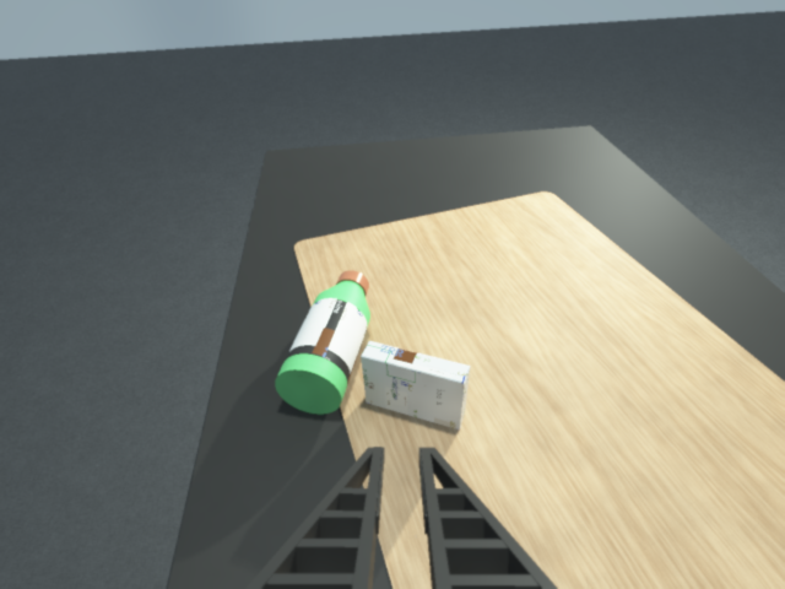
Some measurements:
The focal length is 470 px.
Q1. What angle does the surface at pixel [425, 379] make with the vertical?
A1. Around 1°

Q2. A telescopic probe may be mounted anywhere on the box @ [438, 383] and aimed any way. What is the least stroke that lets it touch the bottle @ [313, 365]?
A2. Around 1.3 cm

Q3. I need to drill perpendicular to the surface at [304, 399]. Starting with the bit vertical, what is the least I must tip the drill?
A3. Around 90°

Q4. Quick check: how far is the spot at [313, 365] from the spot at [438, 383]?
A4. Around 9.0 cm

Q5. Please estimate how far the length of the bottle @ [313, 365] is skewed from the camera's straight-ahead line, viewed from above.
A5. Around 13°

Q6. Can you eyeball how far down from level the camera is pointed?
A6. Around 41°

